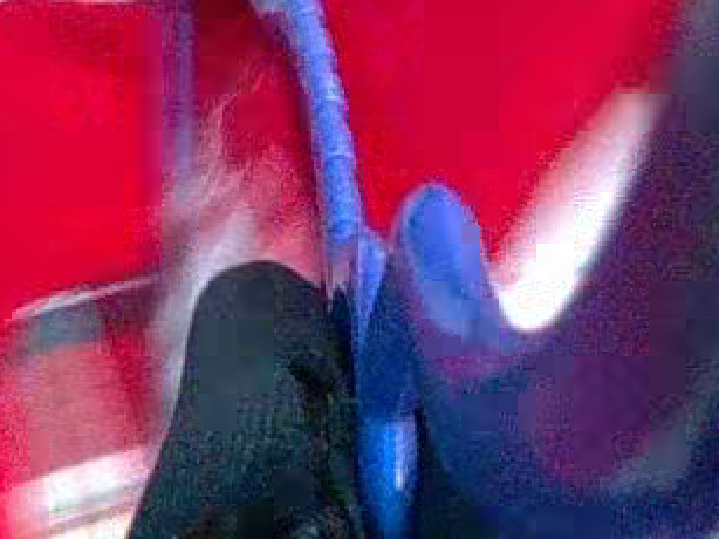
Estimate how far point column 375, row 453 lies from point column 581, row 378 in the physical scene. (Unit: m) 0.017
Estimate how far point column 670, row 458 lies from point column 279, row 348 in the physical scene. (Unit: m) 0.031
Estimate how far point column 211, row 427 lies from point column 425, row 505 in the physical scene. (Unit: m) 0.017
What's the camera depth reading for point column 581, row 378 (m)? 0.074
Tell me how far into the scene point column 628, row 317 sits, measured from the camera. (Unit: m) 0.075
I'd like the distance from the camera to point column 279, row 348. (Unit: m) 0.074
